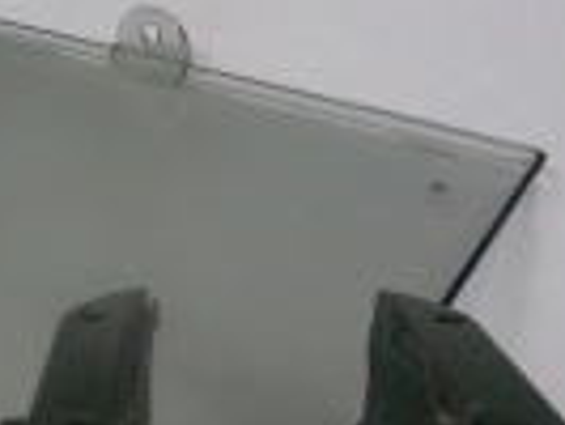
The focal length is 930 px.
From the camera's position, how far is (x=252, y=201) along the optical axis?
19.0cm

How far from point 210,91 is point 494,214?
0.232ft

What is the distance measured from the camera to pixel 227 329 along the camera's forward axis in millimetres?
168

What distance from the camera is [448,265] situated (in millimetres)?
176

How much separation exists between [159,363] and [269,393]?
2.1 cm

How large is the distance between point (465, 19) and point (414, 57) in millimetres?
18

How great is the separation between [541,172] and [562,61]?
35 mm

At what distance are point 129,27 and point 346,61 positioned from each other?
0.183 feet

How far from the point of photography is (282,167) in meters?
0.196

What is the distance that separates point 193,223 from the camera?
187 mm

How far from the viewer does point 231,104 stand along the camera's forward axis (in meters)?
0.211

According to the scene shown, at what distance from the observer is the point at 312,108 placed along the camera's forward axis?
0.208m

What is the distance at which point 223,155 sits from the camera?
200 millimetres

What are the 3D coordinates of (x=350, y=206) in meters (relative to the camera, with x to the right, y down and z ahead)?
(0.013, -0.001, 0.187)

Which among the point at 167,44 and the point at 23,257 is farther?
the point at 167,44

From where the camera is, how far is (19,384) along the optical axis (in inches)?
6.35

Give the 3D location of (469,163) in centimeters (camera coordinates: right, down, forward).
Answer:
(3.7, -0.9, 19.3)

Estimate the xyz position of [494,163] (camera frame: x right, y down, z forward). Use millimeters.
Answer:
(41, -9, 193)

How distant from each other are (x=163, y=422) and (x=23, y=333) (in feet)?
0.114
